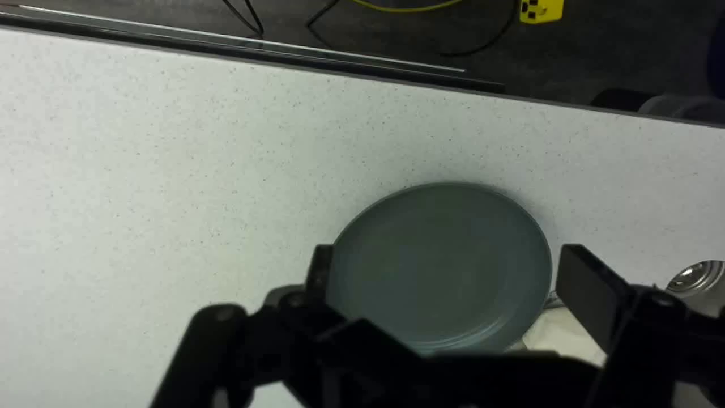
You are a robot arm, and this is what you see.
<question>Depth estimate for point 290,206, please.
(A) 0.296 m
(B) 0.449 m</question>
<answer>(B)</answer>
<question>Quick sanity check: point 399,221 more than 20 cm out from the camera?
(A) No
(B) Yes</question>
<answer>(B)</answer>
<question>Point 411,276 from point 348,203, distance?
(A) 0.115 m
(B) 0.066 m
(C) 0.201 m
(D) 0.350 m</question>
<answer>(A)</answer>
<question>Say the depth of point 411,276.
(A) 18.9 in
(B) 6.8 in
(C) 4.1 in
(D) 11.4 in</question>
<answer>(A)</answer>
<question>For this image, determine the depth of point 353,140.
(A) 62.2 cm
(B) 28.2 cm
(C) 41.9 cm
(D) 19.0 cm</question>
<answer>(C)</answer>
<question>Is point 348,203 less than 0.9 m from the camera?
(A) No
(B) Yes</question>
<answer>(B)</answer>
